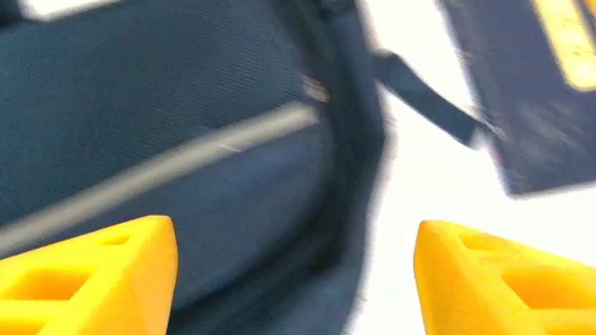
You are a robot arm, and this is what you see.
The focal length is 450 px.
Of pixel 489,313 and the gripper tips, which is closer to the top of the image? The gripper tips are nearer the top of the image than pixel 489,313.
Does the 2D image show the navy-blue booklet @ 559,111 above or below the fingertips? The navy-blue booklet @ 559,111 appears above the fingertips in the 2D image.
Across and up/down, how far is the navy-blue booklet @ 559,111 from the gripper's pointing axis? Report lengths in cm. The sideways and vertical offset from the gripper's axis to the navy-blue booklet @ 559,111 is 21 centimetres right and 10 centimetres down.
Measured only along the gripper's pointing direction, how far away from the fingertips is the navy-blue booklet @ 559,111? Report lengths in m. Something like 0.24 metres.
